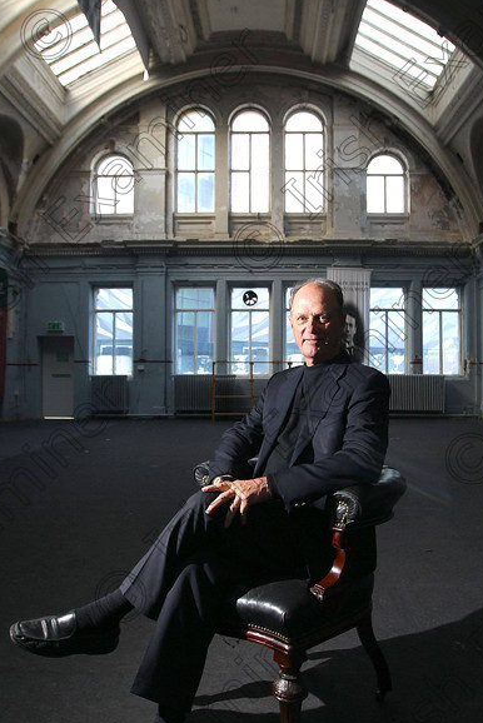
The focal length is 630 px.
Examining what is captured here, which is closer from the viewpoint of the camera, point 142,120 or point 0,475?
point 0,475

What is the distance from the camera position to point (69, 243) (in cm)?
1839

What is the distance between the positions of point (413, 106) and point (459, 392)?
27.0ft

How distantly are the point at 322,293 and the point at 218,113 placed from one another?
17.6 m

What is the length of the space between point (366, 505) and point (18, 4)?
1401 cm

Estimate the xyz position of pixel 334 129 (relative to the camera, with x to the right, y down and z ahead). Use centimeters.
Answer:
(276, -685, 1827)

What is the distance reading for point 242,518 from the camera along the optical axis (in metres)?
2.22

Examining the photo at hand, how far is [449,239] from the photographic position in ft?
59.3

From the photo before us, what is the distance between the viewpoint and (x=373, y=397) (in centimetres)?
242

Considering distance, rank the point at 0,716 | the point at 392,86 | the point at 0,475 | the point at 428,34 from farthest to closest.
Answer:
the point at 392,86 → the point at 428,34 → the point at 0,475 → the point at 0,716

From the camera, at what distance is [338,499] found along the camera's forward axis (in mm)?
2157

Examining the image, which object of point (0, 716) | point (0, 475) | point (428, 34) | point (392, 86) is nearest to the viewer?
point (0, 716)

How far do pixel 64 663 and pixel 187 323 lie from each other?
1592cm

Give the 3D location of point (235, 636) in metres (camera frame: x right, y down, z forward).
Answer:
(-0.02, 0.95, 2.19)

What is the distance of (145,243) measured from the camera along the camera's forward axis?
58.8 feet

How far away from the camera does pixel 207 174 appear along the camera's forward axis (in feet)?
61.2

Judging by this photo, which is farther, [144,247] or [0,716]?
[144,247]

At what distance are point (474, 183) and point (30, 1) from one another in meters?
11.7

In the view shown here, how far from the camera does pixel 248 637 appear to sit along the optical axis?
212cm

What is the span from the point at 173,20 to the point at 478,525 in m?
15.0

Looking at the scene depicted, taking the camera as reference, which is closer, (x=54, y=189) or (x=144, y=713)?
(x=144, y=713)

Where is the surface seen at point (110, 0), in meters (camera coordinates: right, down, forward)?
(-2.89, -8.02, 13.93)

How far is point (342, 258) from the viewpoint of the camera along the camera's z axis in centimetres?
1798
